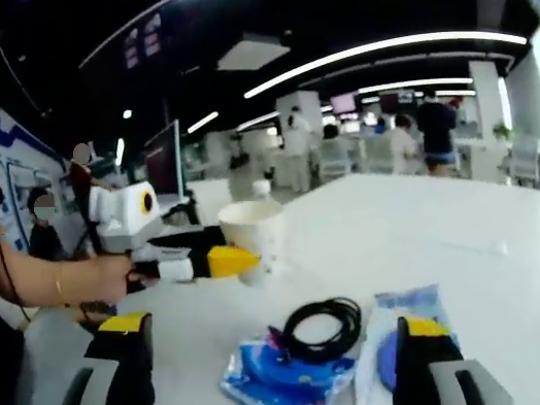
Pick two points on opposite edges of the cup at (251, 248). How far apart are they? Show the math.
Physical size ≈ 9.6 cm
Edge pixels: (251, 201), (251, 285)
Apparent size = 285 - 201 = 84 px
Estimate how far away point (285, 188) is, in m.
4.27
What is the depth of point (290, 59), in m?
3.43
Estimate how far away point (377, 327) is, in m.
0.23
